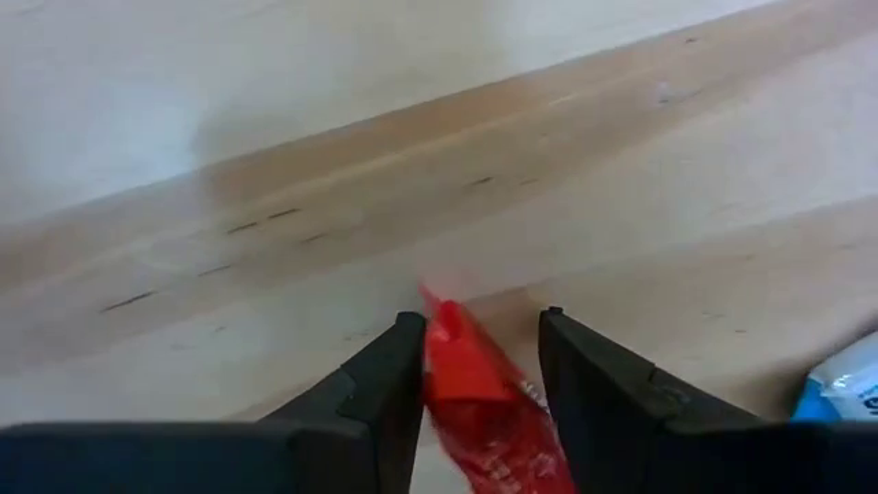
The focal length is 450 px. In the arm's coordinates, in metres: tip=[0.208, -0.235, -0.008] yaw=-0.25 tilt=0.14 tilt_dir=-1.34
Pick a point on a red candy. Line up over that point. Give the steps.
Red candy: pixel (479, 398)
Spot straight below the gripper: (484, 328)
Gap right in the picture ≈ -0.004 m
Gap up in the picture ≈ -0.006 m
Picture right, in the arm's axes = (cos(yaw), sin(yaw)) = (cos(-0.25), sin(-0.25)) = (0.969, -0.247)
Picture up, in the arm's axes = (-sin(yaw), cos(yaw)) = (0.247, 0.969)
Move = gap right * picture right + gap up * picture up = -0.004 * (0.969, -0.247) + (-0.006) * (0.247, 0.969) = (-0.005, -0.005) m
Goal = tip + move = (0.208, -0.235) + (-0.005, -0.005) = (0.203, -0.240) m
Distance to move = sqrt((-0.005)^2 + (-0.005)^2) = 0.007 m
Lined up before the move (within 0.02 m)? 0.007 < 0.02, so yes
